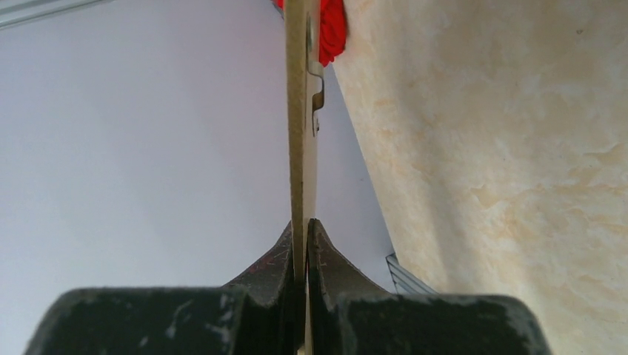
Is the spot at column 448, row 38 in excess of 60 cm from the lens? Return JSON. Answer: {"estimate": false}
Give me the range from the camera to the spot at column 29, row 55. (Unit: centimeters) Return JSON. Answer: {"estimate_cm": 54.1}
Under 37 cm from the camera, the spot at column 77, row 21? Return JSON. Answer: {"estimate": false}
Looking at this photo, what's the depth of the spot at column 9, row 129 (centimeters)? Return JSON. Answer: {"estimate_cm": 54.6}
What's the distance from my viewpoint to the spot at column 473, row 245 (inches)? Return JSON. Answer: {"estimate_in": 17.2}
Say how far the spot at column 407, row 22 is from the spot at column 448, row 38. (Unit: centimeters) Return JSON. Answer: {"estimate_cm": 7.0}
